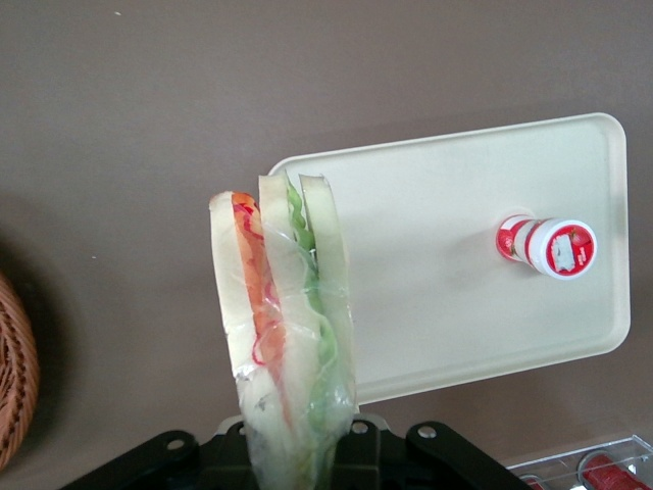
Work out how far the tray at (440,337) is from the camera's viewpoint. I need it in mm. -> 429 millimeters
Any idea how far the spot at (191,233) is from the sandwich at (281,337) in mm? -> 289 millimeters
Which is at a greater distance from the camera, the spot at (180,121) or the sandwich at (281,337)? -> the spot at (180,121)
